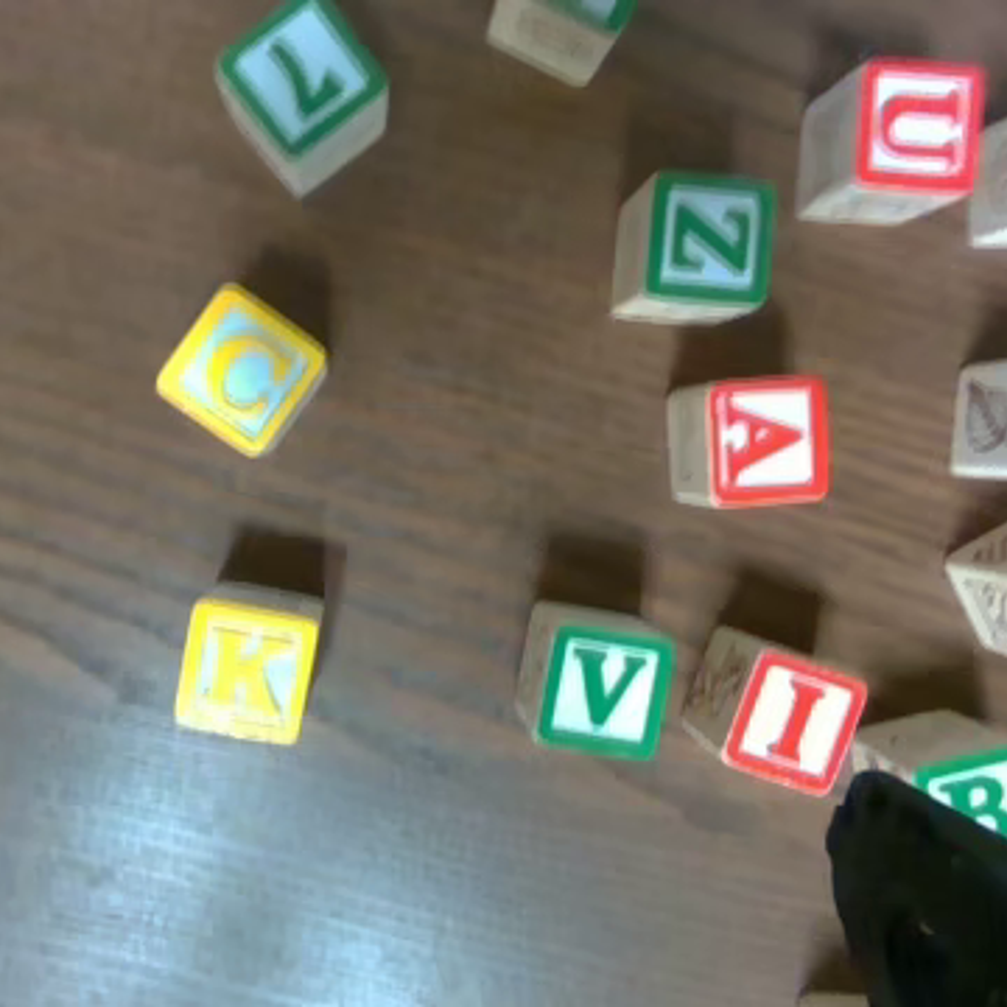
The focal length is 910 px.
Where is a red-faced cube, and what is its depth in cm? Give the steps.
Pixel: (742, 423)
Edges: (669, 443), (826, 443)
Size in the image = 826 - 669 = 157 px
True size: about 3.7 cm
Depth = focal length * true size / size in the image = 910 * 3.7 / 157 = 21.4 cm
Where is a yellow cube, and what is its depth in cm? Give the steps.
Pixel: (239, 379)
Edges: (204, 427), (281, 320)
Size in the image = sqrt((281 - 204)^2 + (427 - 320)^2) = 132 px
True size: about 3.1 cm
Depth = focal length * true size / size in the image = 910 * 3.1 / 132 = 21.4 cm
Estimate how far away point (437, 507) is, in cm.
24.6
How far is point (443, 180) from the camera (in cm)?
24.1
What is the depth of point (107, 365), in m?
0.240
